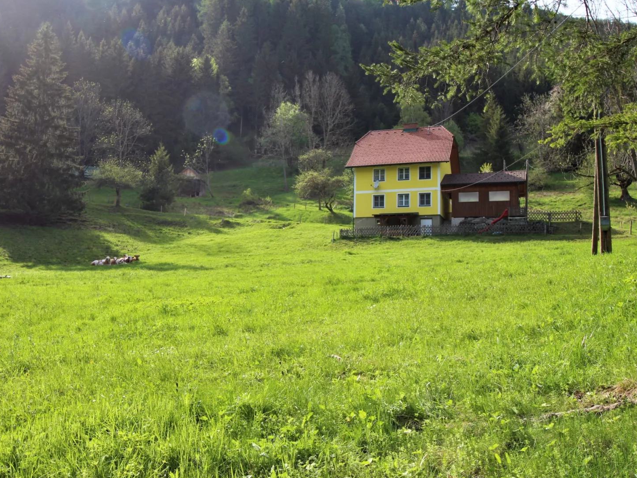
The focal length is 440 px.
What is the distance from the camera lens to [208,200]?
60.4 meters

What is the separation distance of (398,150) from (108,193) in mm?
40540

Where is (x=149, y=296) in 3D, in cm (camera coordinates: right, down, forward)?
(-488, 167, 1286)

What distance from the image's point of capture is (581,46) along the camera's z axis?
279 inches

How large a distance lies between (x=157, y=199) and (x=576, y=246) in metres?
43.7

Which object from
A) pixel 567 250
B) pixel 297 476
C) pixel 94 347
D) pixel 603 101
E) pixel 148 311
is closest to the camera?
pixel 297 476

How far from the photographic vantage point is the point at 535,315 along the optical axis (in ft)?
24.2

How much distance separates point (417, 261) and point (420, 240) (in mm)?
13900

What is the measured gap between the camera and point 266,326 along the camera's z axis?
8.45 metres

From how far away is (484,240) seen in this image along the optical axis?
32.2 metres

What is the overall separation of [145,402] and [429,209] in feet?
124

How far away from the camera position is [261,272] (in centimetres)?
1919

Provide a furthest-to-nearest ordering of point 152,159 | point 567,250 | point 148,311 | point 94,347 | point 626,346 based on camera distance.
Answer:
point 152,159, point 567,250, point 148,311, point 94,347, point 626,346

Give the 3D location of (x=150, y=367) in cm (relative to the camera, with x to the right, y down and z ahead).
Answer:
(-225, 173, 600)

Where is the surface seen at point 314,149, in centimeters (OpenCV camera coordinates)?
(-65, -1329, 6593)

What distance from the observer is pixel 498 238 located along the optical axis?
32810 millimetres

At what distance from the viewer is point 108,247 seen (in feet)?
113

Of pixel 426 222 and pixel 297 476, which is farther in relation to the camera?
pixel 426 222

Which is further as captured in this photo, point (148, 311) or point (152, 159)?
point (152, 159)

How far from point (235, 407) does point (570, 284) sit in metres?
7.94

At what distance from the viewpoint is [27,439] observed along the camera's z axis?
408cm

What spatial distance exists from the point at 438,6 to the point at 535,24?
1.55 meters

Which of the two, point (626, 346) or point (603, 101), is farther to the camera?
point (603, 101)
